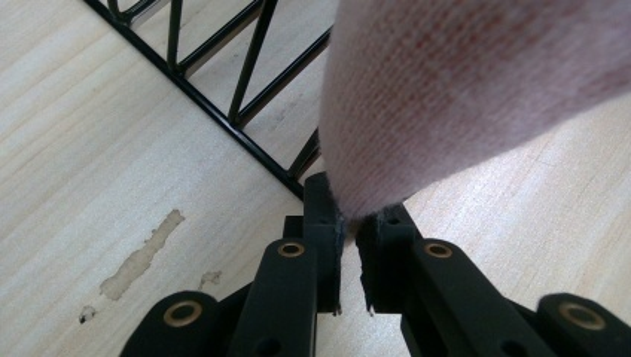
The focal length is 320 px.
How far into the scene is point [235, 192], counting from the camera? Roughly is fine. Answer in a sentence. The distance between the lens and point [235, 192] is 5 in.
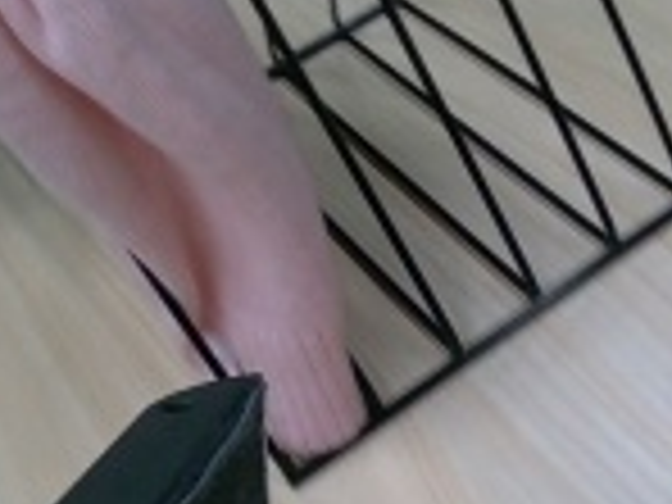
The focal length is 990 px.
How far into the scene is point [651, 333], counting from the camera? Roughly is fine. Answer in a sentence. The distance between the lens and point [651, 333] is 11 in.
